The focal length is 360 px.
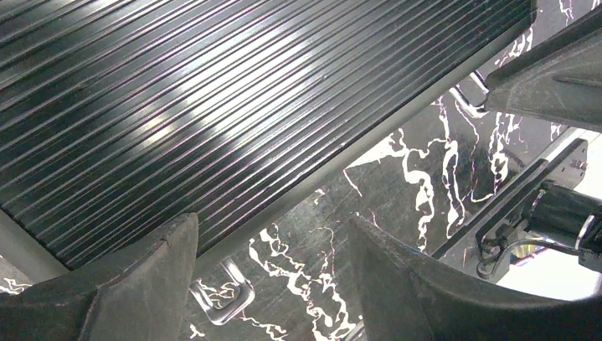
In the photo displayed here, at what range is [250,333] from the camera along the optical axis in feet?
0.909

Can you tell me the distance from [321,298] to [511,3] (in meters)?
0.246

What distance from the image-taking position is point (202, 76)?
0.131m

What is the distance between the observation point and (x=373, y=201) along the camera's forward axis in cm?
30.2

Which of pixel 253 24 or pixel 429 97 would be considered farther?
pixel 429 97

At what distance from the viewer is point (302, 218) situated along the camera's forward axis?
266 mm

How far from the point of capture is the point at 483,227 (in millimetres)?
411

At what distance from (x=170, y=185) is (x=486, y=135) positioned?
0.318 meters

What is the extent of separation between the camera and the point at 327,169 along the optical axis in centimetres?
17.7

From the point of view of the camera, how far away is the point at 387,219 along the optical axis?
0.320m

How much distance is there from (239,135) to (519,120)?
34.1 centimetres

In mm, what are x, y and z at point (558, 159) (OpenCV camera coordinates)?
(308, -13, 453)

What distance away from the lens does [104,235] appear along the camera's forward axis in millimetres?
129

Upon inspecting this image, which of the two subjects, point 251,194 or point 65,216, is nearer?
point 65,216

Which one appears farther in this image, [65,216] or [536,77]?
[536,77]

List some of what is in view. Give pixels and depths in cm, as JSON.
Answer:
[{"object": "ribbed lid", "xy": [178, 84], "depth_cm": 12.7}, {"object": "handle", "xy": [241, 301], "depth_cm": 26.1}]

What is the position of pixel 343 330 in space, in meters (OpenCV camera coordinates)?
(0.040, 0.152, 0.342)

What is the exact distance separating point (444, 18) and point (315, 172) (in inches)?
3.97
